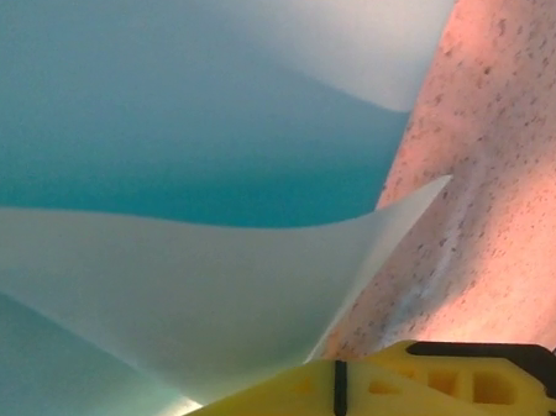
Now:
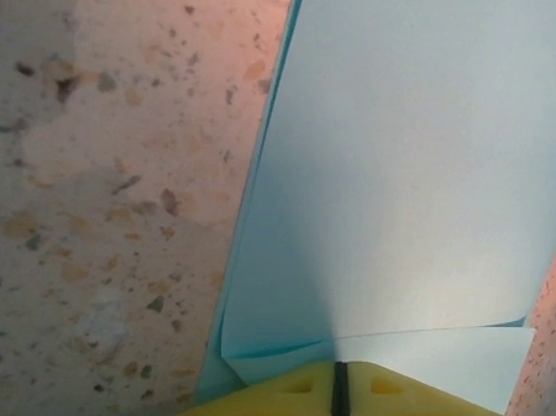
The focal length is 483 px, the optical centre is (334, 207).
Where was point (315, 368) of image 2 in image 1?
on the gripper
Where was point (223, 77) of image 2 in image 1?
out of view
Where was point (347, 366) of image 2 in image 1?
on the gripper
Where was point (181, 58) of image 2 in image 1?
out of view
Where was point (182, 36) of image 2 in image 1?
out of view
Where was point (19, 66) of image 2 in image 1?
out of view
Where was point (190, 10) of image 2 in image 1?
out of view
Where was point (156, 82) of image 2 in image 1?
out of view
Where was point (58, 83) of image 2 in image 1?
out of view
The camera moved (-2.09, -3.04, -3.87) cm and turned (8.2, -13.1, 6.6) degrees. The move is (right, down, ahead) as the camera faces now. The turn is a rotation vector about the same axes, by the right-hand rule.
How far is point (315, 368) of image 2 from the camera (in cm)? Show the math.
In image 1: it moves with the camera, so can't triangulate
Estimated depth: about 8.5 cm
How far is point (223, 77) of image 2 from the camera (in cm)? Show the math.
In image 1: out of view, so can't triangulate
Estimated depth: about 6.5 cm
